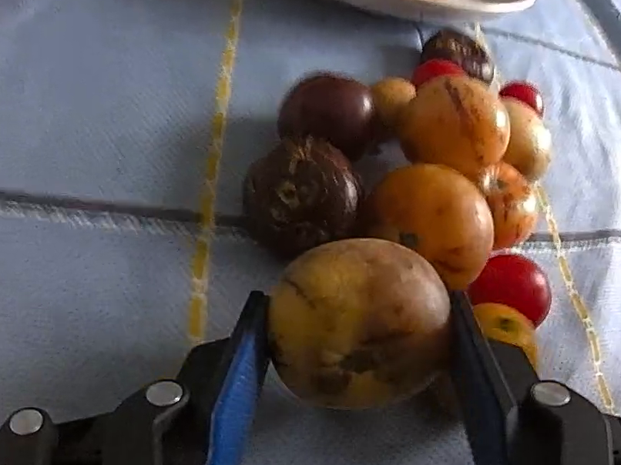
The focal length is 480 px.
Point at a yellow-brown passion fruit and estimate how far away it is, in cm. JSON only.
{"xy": [358, 323], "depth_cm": 10.7}
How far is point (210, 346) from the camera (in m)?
0.096
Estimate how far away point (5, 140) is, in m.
0.151
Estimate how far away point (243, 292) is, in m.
0.151
